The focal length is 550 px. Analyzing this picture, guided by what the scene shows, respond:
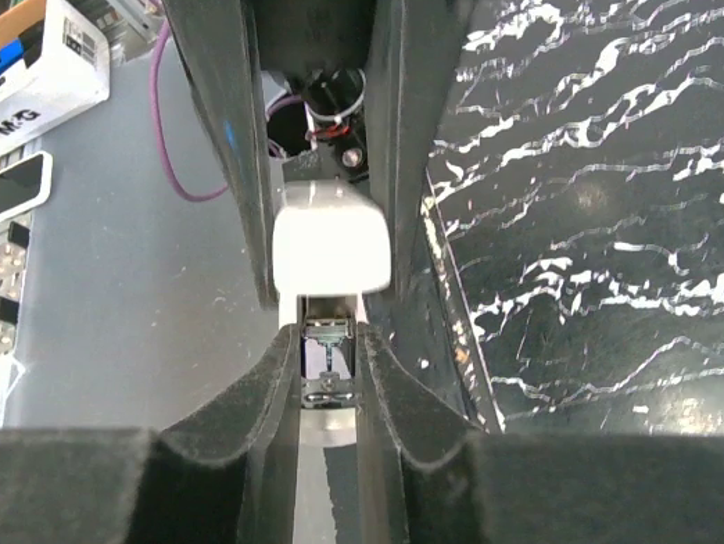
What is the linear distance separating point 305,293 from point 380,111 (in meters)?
0.05

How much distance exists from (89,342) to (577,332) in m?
0.49

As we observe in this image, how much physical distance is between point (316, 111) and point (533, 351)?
311 millimetres

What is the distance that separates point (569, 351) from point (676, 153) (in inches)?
6.88

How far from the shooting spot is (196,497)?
0.04m

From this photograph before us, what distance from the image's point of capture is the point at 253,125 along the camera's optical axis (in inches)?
4.87

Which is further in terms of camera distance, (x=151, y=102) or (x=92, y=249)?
(x=151, y=102)

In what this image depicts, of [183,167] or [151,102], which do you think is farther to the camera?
[151,102]

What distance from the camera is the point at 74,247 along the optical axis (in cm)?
64.9

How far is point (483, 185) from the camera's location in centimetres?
47.1

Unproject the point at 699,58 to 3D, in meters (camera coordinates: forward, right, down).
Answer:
(0.442, 0.270, -0.170)

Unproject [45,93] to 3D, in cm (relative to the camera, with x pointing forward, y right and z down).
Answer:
(69.0, -41.9, -23.6)

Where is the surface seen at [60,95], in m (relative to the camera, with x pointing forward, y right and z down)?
(0.703, -0.406, -0.238)

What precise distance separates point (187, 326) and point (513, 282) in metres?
0.31

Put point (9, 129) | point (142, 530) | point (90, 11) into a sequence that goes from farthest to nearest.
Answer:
point (90, 11), point (9, 129), point (142, 530)

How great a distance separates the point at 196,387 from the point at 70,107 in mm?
479

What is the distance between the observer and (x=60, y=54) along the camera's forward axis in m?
0.67

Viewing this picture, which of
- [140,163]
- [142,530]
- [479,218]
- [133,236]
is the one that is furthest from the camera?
[140,163]

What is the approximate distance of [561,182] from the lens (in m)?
0.45

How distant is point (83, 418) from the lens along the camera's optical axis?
1.781 ft

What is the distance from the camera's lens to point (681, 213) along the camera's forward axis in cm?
40.3

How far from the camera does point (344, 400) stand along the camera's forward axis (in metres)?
0.14

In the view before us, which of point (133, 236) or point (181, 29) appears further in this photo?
point (133, 236)
